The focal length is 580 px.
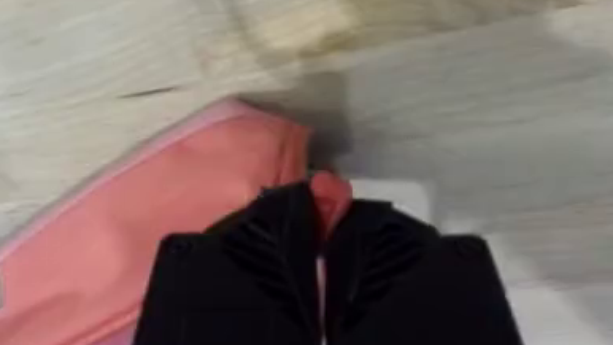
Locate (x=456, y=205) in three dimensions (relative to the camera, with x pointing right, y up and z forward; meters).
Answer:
(0.072, -0.016, 0.276)

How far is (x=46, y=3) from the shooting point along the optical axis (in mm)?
268

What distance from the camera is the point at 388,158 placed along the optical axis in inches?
10.71

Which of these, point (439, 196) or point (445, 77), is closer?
point (445, 77)

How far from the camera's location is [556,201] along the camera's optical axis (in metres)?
0.267

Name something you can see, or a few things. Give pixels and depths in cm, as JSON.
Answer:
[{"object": "bag", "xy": [110, 274], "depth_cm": 24.1}]

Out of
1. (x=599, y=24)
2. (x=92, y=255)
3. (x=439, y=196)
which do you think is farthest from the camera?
(x=439, y=196)

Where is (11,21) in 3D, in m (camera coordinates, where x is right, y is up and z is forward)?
(-0.138, 0.071, 0.274)

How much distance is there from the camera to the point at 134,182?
0.261 meters

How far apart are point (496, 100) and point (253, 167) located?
0.360 feet

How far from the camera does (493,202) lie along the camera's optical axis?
273mm

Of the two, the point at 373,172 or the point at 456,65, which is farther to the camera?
the point at 373,172

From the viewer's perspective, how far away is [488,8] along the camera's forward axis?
23.6 centimetres

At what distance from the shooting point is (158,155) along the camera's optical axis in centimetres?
26.2

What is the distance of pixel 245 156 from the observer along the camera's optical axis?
0.237m

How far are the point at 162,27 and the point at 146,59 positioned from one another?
0.018 metres

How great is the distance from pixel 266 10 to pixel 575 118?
143 mm

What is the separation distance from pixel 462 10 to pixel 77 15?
0.172 meters
